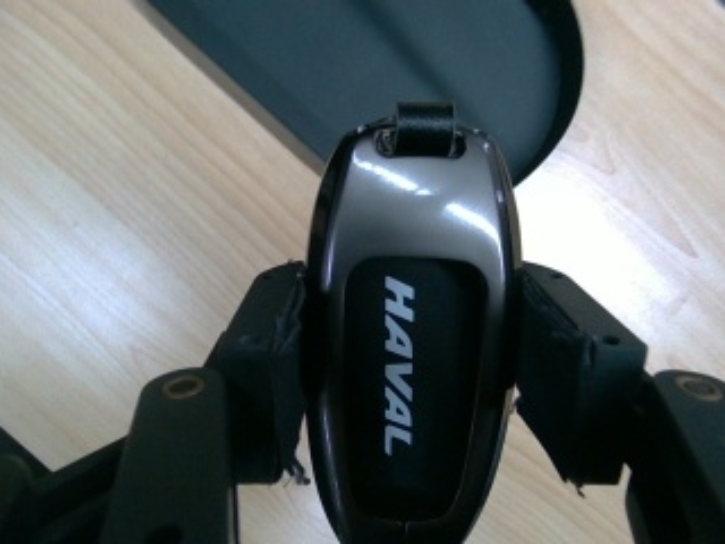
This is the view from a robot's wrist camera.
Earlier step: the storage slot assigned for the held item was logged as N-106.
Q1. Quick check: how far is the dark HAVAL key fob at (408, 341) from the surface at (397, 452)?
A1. 0.9 inches

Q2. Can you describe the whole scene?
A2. A gripper is holding a shiny dark key fob marked HAVAL between its two black jaws. Below it is a light wood-grain surface, with a dark tray with a rounded end near the top of the view.

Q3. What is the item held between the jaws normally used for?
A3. It is normally used to lock, unlock and start a car.

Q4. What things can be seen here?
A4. Key fob, dark tray, wood-grain surface, gripper jaws

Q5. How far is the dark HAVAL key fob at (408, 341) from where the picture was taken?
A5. Somewhere near 3.6 inches.

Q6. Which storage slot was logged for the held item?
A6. The storage slot logged for it was N-106.

